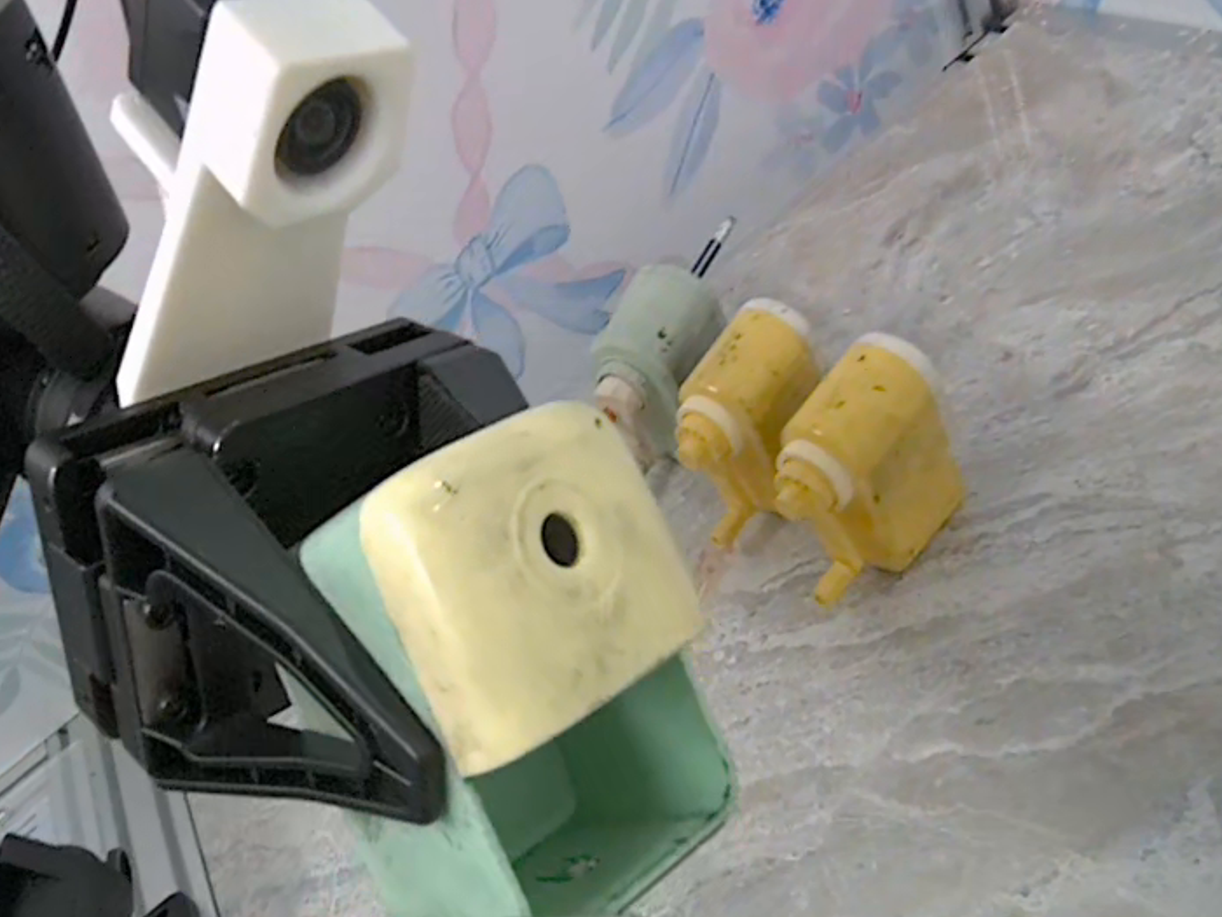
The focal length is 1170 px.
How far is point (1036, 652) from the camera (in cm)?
48.8
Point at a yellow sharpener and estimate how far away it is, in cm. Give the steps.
Pixel: (868, 479)
Edge pixels: (824, 375), (910, 564)
Span in pixels = √((910 − 824)² + (564 − 375)²) = 208 px
Real span ≈ 9.1 cm
Distance from the camera = focal length × real span / span in pixels = 1170 × 9.1 / 208 = 51.2 cm
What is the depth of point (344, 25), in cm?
20.5
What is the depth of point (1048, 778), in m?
0.452
